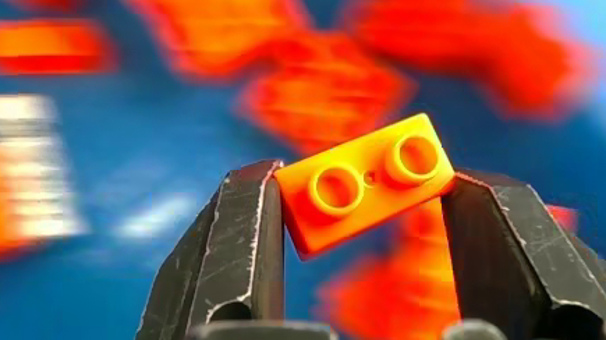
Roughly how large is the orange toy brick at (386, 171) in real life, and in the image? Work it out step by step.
Real size ≈ 3.0 cm
Edges: (288, 215), (441, 147)
Size in the image = √((441 - 288)² + (215 - 147)²) = 167 px
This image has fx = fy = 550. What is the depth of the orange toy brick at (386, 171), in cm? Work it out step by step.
Distance = focal length · real size / size in the image = 550 · 3.0 / 167 = 9.9 cm
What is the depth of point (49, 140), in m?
0.169
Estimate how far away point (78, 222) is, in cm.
16.4
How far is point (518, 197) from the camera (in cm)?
8.2
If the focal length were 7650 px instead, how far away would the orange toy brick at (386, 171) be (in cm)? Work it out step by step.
Distance = focal length · real size / size in the image = 7650 · 3.0 / 167 = 137.4 cm
